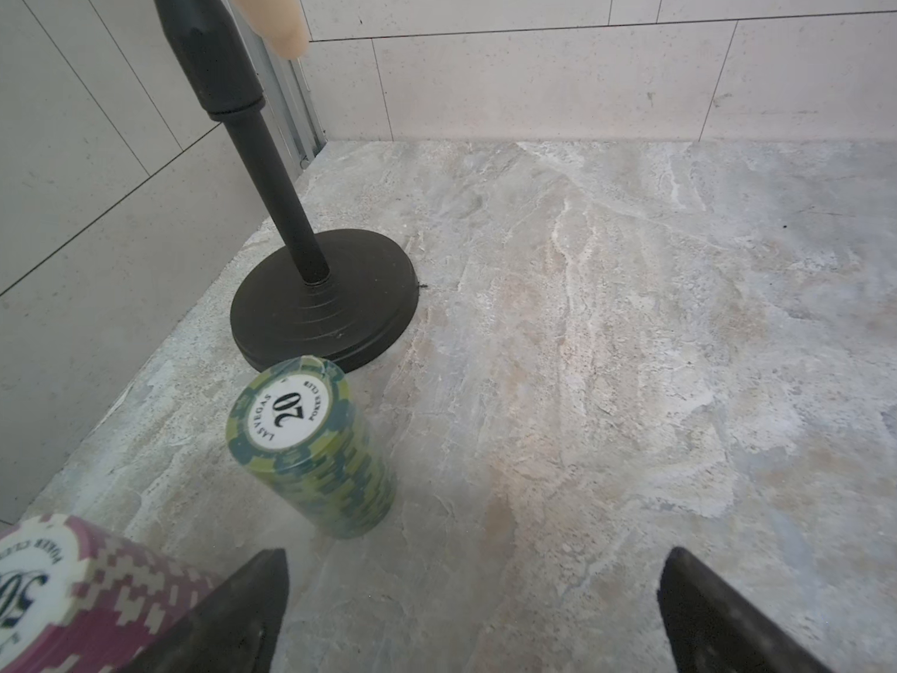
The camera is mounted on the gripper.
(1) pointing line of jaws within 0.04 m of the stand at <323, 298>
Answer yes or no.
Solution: no
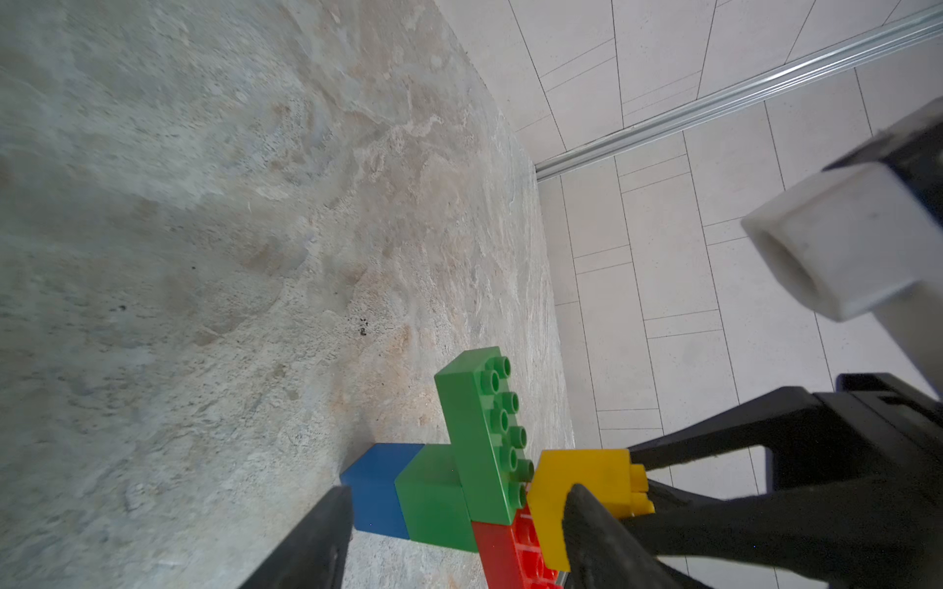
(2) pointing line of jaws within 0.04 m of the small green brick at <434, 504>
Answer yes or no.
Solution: no
